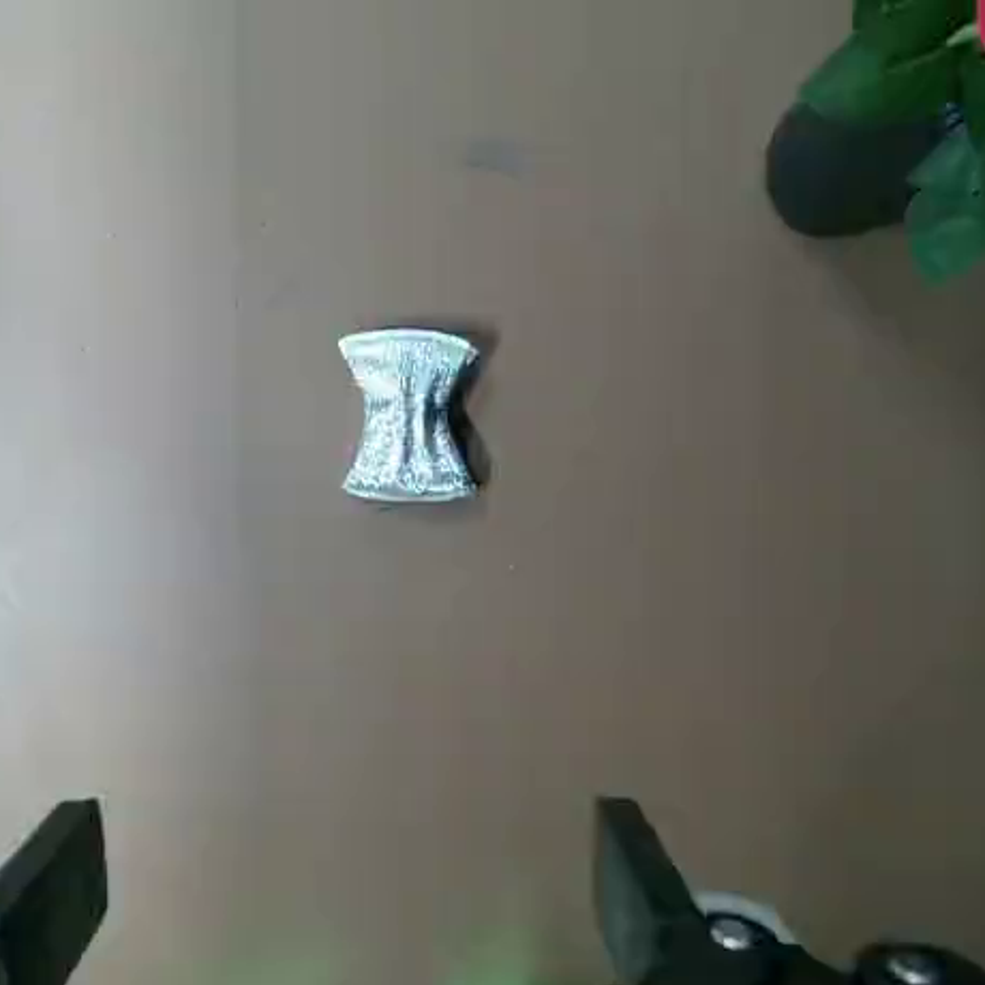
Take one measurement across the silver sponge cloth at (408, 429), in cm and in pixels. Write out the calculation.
Real size ≈ 11.9 cm
Edge pixels: (408, 330), (408, 502)
Apparent size = 502 − 330 = 172 px
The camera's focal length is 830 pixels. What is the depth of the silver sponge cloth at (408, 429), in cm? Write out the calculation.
Distance = focal length × real size / apparent size = 830 × 11.9 / 172 = 57.4 cm
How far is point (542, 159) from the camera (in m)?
0.562
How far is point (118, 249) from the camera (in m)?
0.580
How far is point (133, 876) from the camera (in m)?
0.678
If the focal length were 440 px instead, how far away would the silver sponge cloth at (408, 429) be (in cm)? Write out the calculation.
Distance = focal length × real size / apparent size = 440 × 11.9 / 172 = 30.4 cm
